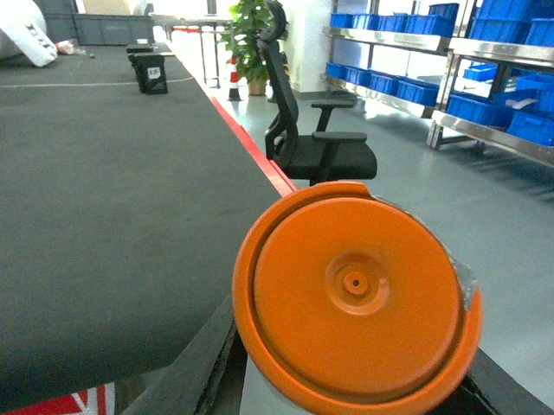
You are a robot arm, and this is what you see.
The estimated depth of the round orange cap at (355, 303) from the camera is 6 centimetres.
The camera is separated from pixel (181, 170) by 71 centimetres.
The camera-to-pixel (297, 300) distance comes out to 6 centimetres.
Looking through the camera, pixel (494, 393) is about 6 centimetres away.
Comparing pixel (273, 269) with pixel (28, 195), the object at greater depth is pixel (28, 195).
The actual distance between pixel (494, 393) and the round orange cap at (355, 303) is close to 3 centimetres.
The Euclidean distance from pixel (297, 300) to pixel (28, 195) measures 69 centimetres.
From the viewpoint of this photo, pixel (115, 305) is 39 centimetres away.
